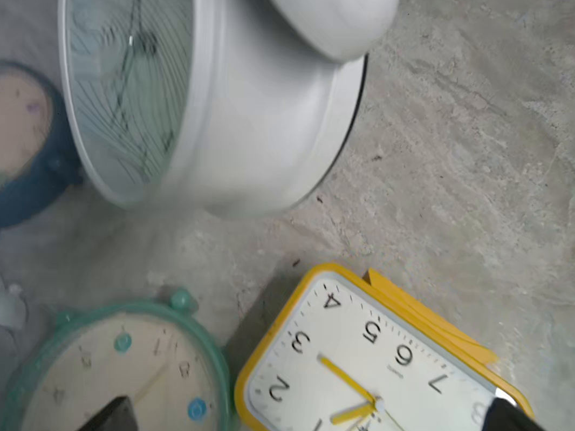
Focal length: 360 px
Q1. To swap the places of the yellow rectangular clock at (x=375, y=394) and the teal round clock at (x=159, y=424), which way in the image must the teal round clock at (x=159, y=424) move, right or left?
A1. right

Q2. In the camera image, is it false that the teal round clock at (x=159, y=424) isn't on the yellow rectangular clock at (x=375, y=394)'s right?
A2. no

